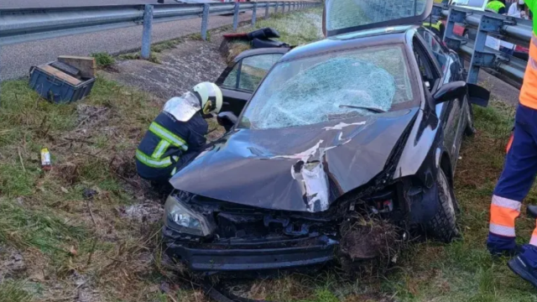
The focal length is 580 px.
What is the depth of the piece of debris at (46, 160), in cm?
476.2
